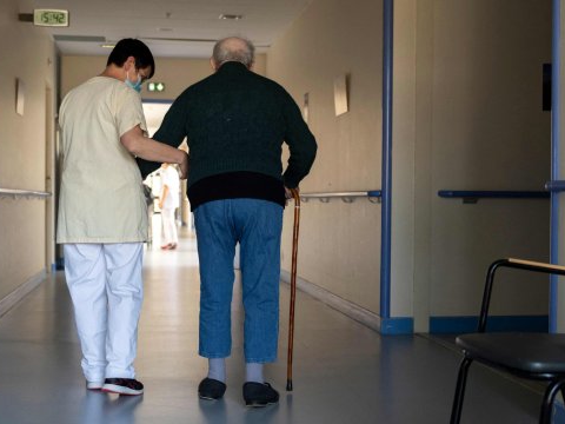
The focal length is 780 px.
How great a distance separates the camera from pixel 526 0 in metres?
5.21

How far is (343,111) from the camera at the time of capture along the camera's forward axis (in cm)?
632

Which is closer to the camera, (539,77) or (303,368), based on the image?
(303,368)

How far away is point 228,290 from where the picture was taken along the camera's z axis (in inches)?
127

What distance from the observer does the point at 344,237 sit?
6.29 metres

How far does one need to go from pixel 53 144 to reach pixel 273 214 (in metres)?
7.02

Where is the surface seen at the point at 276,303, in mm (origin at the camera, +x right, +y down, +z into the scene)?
(-27, 379, 3233)

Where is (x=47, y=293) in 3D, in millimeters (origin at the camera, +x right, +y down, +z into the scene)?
(-2158, 752, 7065)

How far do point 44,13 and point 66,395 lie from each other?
388 centimetres

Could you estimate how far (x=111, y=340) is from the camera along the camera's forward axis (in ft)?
11.0

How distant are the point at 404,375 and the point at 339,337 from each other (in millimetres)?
1068

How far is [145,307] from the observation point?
6.10 meters

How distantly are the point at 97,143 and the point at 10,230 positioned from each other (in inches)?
128

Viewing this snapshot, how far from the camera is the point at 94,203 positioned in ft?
10.7

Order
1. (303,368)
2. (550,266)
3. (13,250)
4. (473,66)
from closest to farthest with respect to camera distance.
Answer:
1. (550,266)
2. (303,368)
3. (473,66)
4. (13,250)

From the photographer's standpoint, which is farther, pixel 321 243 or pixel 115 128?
pixel 321 243

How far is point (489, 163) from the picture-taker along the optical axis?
16.9ft

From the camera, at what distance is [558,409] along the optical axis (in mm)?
3063

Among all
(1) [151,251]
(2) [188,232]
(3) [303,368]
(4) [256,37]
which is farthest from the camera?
(2) [188,232]

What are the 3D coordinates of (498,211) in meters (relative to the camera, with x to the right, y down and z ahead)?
(1.42, 0.00, 5.20)

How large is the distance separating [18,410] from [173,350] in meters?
1.38

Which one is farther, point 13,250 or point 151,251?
point 151,251

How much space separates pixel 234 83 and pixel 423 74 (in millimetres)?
2199
